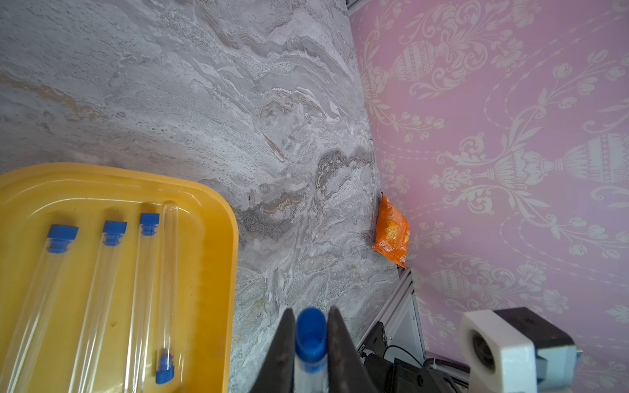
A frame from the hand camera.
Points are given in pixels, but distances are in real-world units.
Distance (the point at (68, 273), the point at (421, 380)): 12.0 inches
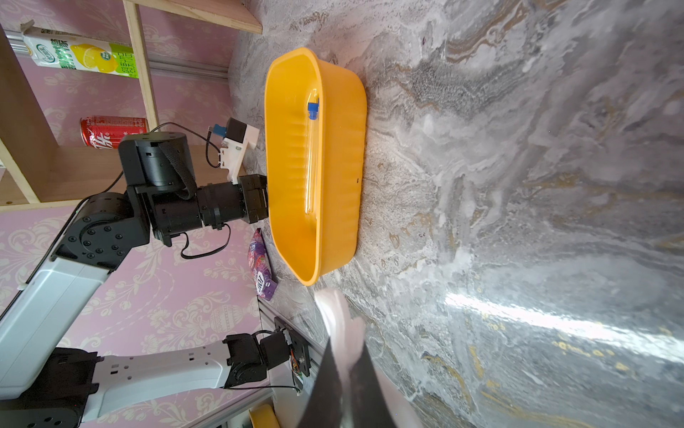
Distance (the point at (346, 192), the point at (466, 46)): 6.0 inches
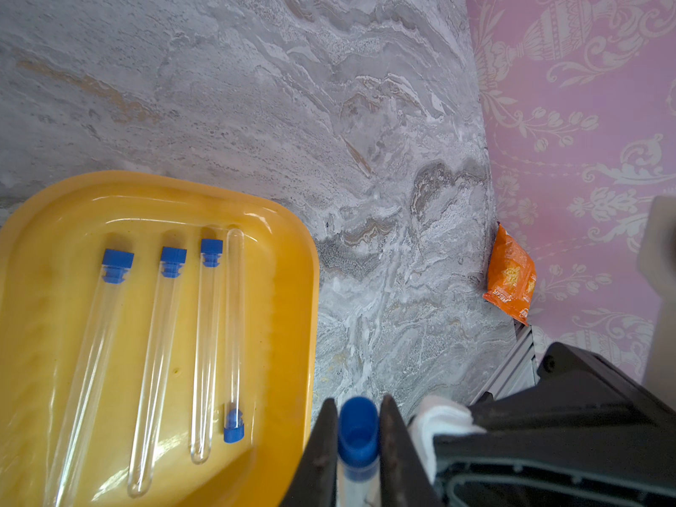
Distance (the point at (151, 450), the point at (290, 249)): 6.5 inches
